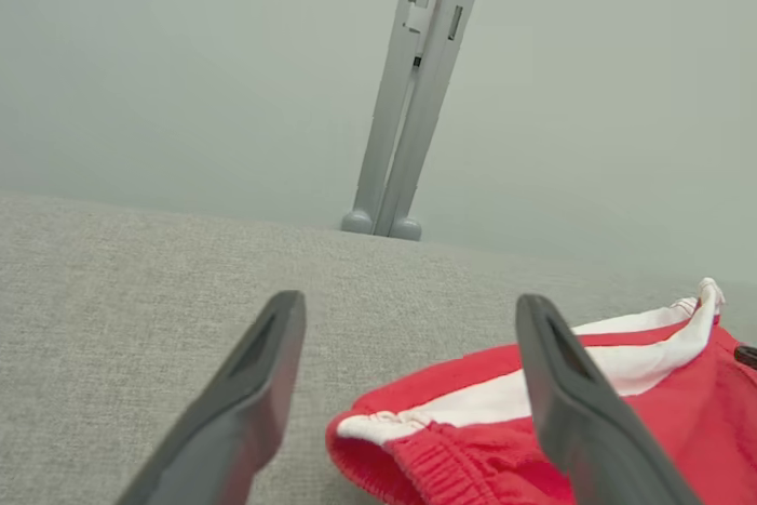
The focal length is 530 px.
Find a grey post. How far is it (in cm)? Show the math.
Pixel: (429, 72)
Edges: (385, 61), (450, 77)
Size in pixels = √((450 − 385)² + (77 − 61)²) = 67 px
True size ≈ 7.8 cm
Distance = focal length × true size ÷ size in pixels = 530 × 7.8 ÷ 67 = 61.7 cm
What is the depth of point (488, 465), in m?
0.150
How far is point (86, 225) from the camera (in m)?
0.305
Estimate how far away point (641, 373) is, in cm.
27.2
